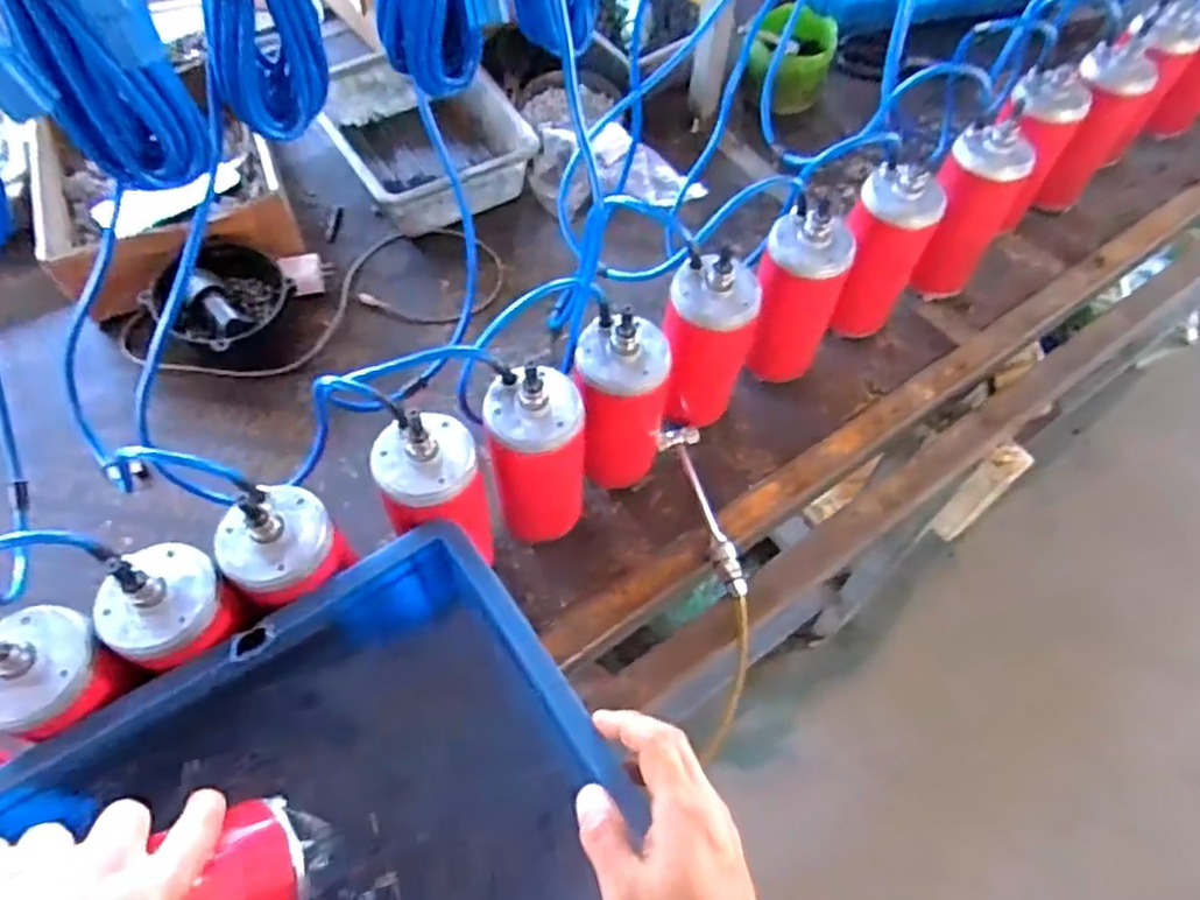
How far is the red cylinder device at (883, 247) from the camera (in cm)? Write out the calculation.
Edges: (918, 165), (834, 334)
Real size ≈ 18.9 cm
Size in pixels = √((918 - 834)² + (334 - 165)²) = 189 px
Focal length ≈ 750 px
Distance from the camera = focal length × real size / size in pixels = 750 × 18.9 / 189 = 75.0 cm
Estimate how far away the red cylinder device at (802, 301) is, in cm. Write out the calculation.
Edges: (827, 199), (758, 379)
Real size ≈ 18.4 cm
Size in pixels = √((827 - 758)² + (379 - 199)²) = 193 px
Distance from the camera = focal length × real size / size in pixels = 750 × 18.4 / 193 = 71.5 cm
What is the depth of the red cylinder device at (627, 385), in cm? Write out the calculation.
Edges: (630, 310), (603, 489)
Real size ≈ 15.8 cm
Size in pixels = √((630 - 603)² + (489 - 310)²) = 181 px
Distance from the camera = focal length × real size / size in pixels = 750 × 15.8 / 181 = 65.5 cm
